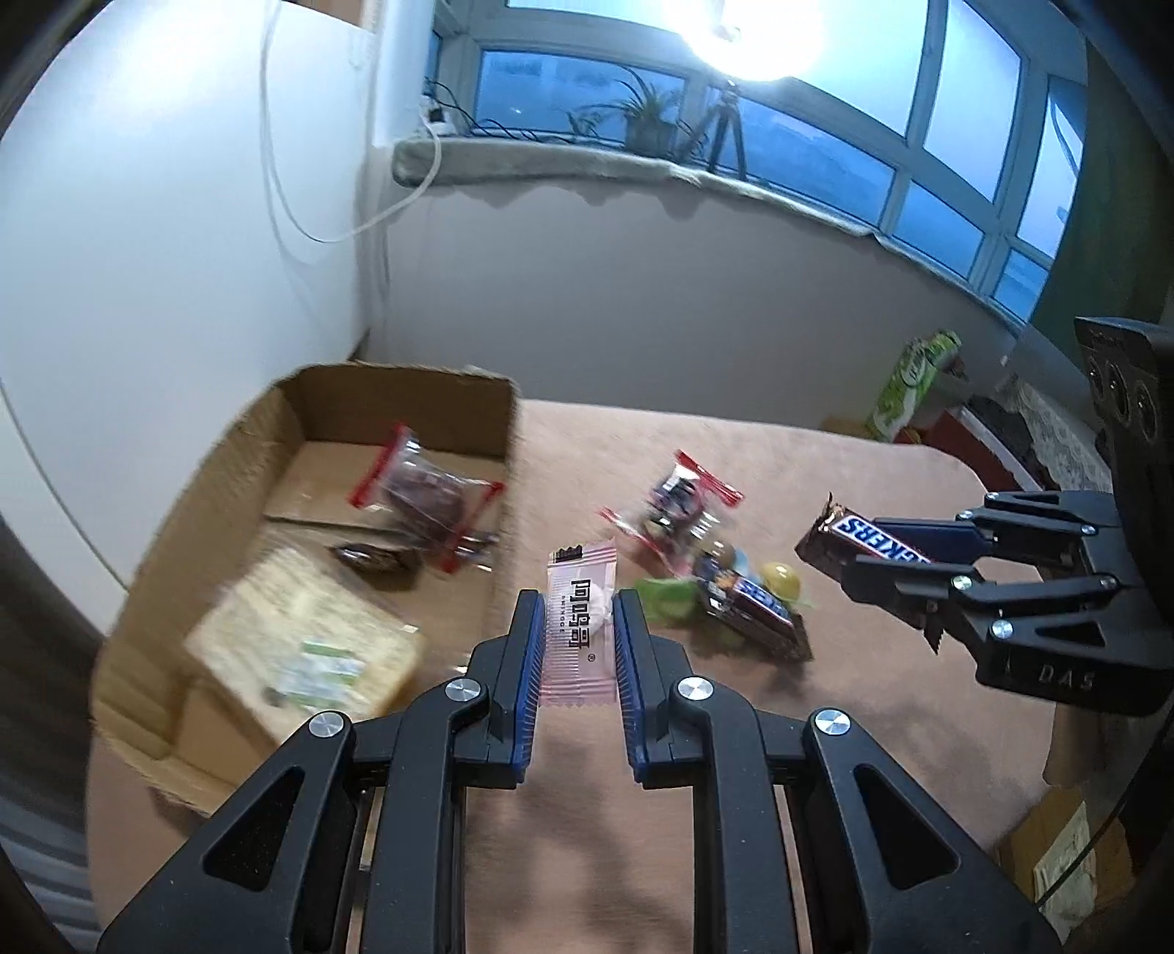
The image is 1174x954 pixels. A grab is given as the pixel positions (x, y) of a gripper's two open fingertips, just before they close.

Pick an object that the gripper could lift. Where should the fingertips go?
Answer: [[641, 488], [708, 542]]

